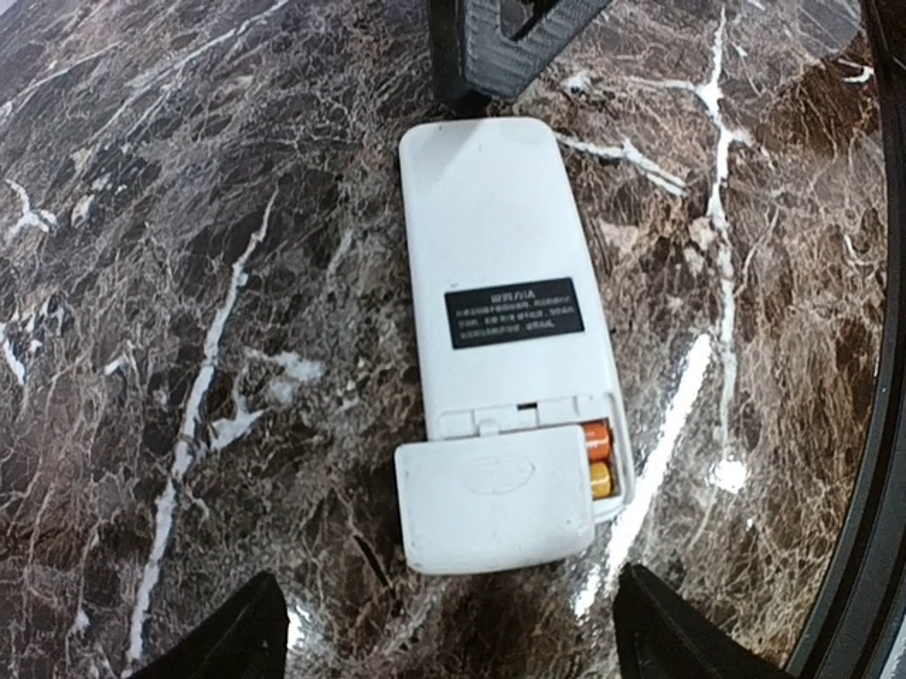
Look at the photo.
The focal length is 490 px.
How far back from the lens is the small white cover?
approximately 0.115 meters
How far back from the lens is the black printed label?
approximately 0.132 meters
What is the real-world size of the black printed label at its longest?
approximately 0.036 meters
